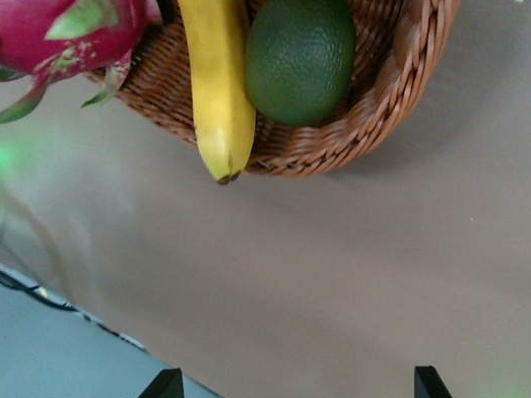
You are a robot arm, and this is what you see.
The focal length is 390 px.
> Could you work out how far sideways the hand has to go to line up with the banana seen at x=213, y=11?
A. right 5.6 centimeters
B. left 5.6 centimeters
B.
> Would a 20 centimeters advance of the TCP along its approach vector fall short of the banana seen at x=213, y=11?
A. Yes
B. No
B.
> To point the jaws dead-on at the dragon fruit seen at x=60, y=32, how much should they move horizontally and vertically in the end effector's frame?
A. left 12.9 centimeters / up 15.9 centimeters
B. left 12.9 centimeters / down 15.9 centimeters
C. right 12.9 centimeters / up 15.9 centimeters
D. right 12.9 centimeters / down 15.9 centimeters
A.
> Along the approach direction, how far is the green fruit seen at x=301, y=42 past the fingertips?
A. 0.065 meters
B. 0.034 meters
A.
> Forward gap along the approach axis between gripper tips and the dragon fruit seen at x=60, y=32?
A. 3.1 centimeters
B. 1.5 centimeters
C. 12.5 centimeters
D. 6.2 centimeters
D.
